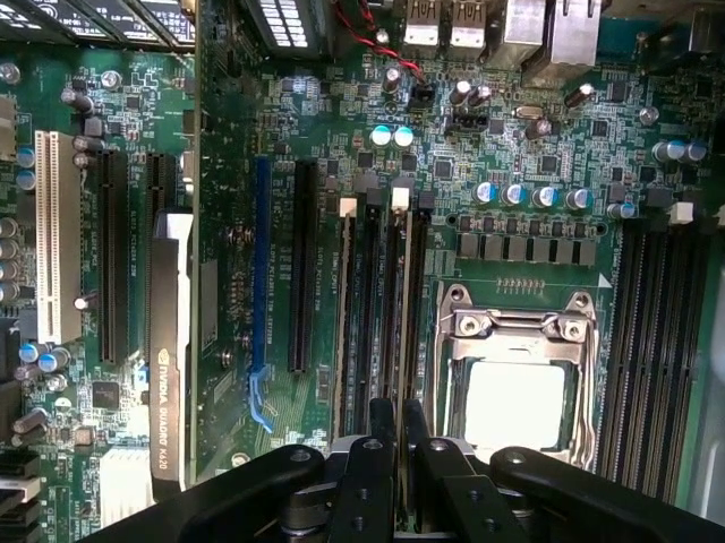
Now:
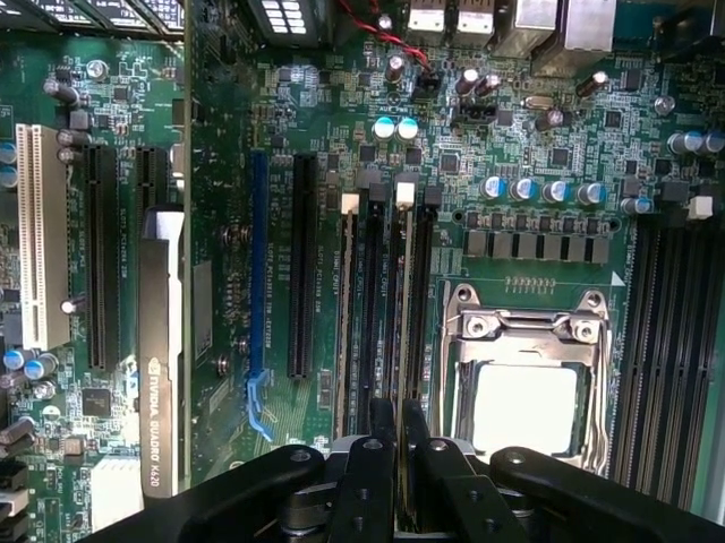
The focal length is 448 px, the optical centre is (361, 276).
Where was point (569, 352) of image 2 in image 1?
[557, 350]
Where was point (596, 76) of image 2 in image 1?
[583, 88]
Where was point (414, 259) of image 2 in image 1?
[412, 260]
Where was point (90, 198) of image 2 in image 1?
[102, 200]
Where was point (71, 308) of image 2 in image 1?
[84, 304]
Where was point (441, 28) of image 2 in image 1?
[435, 42]
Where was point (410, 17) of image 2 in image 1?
[406, 32]
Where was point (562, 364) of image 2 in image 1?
[551, 362]
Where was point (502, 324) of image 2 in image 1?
[493, 323]
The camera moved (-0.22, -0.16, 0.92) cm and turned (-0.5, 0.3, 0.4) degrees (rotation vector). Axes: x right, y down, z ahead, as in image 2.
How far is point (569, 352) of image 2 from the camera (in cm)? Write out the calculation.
Same point in image 1: (557, 350)
Lens distortion: small
Without the rotation = (557, 350) rotated by (0.5, -0.3, -0.4) degrees = (554, 344)
Shift in x = 554 - 569 = -15 px
Pixels from centre = 554 - 361 = 193 px
Depth = (focal length * move right - pixels from centre * move ahead) / shift = (448 * (-0.22) - 193 * 0.92) / (-15) = (-98.56 - 177.56) / (-15) = -276.12 / (-15) = 18.4 cm
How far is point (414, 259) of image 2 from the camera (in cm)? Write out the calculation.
Same point in image 1: (412, 260)
Lens distortion: small
Without the rotation = (412, 260) rotated by (0.5, -0.3, -0.4) degrees = (410, 256)
Shift in x = 410 - 414 = -4 px, too small to triangulate
Depth ≈ 18.2 cm
